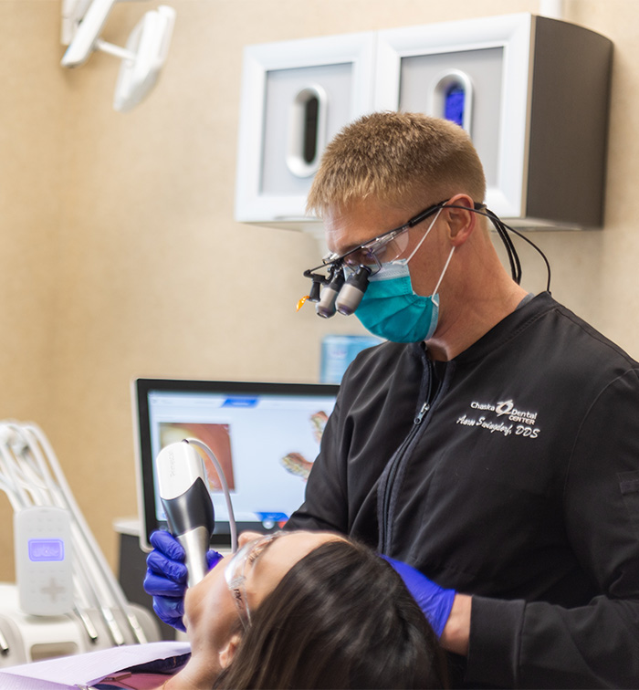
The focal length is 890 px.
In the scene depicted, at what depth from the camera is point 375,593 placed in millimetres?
1062

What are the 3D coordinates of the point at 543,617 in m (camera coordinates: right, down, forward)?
(0.27, 0.33, 1.08)

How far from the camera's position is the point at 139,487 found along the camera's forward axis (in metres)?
1.98

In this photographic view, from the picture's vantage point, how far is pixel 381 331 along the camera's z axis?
1.35 metres

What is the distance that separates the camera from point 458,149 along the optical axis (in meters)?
1.32

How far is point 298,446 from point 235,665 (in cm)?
101

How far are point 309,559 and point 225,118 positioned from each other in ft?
6.41

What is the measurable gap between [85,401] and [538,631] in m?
2.22

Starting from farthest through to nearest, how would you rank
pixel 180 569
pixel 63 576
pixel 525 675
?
pixel 63 576 → pixel 180 569 → pixel 525 675

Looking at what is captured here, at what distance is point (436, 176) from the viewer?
1302 mm

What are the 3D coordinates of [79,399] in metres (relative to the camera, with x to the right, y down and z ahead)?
(-0.82, 0.19, 3.03)

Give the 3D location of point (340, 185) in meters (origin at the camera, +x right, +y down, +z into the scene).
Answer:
(0.03, -0.23, 1.29)

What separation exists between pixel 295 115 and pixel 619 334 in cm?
98

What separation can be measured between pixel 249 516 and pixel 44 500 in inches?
17.8

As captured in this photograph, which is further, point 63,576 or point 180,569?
point 63,576

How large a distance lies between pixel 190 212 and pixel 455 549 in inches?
73.6

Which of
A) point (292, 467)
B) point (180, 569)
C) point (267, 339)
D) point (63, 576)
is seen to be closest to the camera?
point (180, 569)

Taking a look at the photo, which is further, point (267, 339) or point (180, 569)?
point (267, 339)

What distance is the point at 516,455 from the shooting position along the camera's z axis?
46.3 inches

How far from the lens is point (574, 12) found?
219 centimetres

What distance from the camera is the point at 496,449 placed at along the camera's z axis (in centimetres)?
119

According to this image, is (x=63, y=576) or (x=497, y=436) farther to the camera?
(x=63, y=576)

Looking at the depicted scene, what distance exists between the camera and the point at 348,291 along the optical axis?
1.28 m
